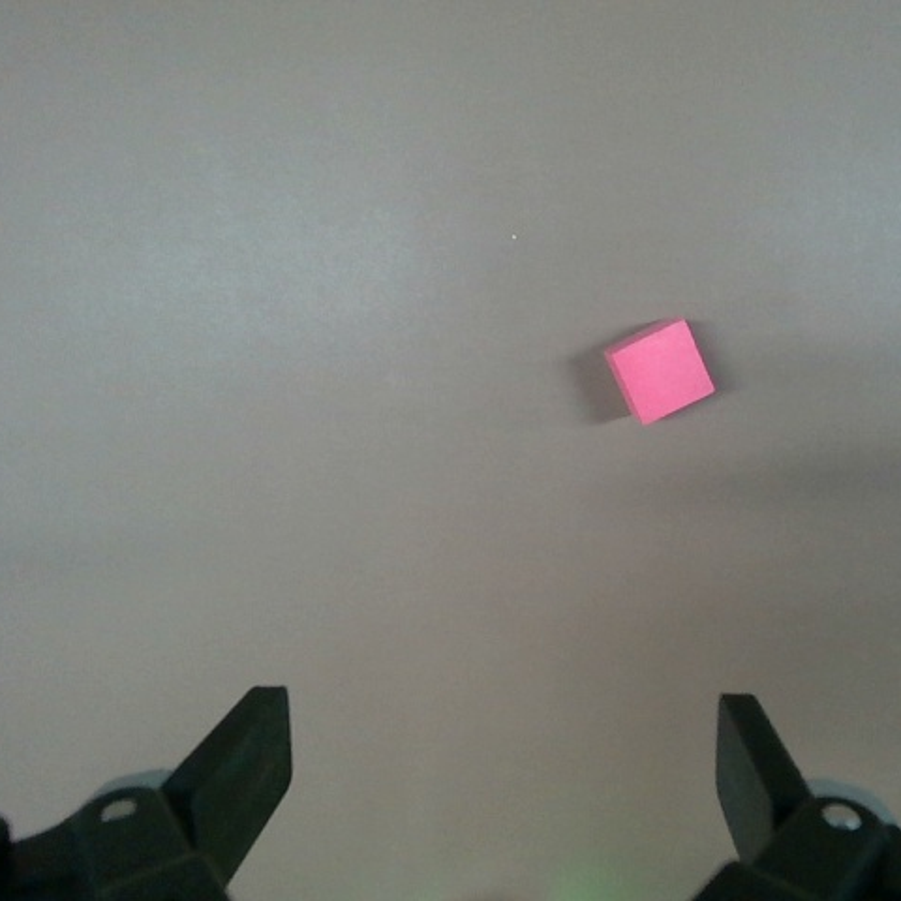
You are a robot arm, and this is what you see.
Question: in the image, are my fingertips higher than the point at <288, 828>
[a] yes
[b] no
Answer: a

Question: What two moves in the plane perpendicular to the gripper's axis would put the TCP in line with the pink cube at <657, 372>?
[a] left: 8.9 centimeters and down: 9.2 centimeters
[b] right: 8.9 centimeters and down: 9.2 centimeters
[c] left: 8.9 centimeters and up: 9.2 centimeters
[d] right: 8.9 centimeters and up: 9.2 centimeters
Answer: d

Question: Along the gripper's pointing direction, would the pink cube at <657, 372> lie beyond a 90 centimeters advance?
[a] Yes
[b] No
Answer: b

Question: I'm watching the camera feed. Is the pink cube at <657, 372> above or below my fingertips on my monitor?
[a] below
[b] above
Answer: b

